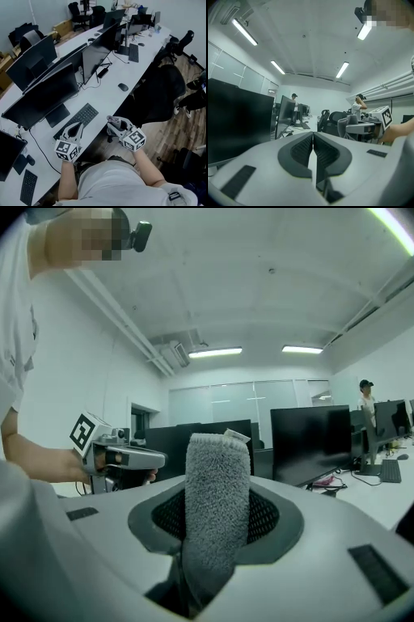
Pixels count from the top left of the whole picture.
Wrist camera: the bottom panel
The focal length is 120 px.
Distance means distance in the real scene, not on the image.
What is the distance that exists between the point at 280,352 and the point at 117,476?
4.18 m

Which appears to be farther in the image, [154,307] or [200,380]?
[200,380]

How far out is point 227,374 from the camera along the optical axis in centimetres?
317.4

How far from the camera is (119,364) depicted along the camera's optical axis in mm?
1904

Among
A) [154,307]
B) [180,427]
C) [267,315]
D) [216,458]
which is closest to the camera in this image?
[216,458]

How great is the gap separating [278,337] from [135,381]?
12.711 feet

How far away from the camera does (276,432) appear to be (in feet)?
1.44

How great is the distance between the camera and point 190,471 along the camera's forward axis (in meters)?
0.07

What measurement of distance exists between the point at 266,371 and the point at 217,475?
141.96 inches

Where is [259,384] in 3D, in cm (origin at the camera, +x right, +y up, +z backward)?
(140.5, 81.4, -303.5)

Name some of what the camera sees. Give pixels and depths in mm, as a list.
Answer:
- folded grey cloth [216,503]: 63 mm

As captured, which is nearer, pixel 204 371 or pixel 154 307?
pixel 154 307

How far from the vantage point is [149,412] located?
3223 millimetres

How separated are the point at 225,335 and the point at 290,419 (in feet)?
10.62

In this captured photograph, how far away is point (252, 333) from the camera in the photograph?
2751mm

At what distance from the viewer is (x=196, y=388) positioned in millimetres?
3262

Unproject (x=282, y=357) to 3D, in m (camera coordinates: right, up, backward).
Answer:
(2.192, 1.684, -3.014)

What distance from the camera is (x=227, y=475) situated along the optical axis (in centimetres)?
6.4
